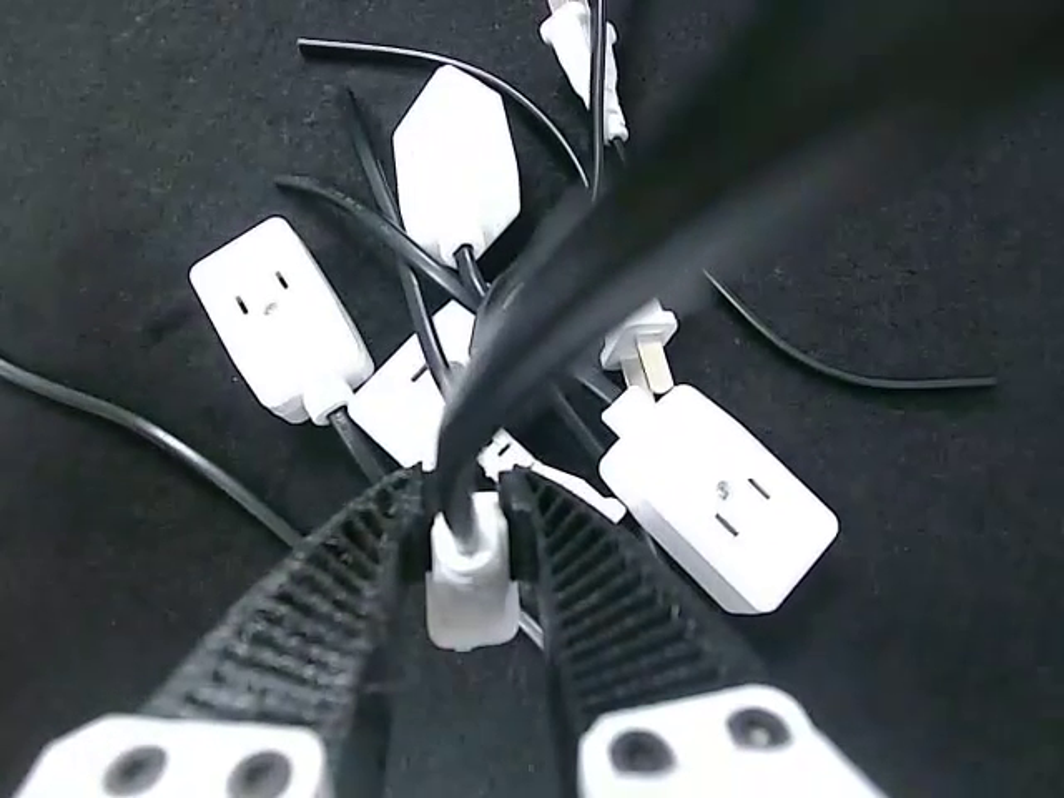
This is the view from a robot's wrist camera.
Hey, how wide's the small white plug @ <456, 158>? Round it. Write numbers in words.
Three centimetres.
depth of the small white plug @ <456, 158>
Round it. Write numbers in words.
Nineteen centimetres.
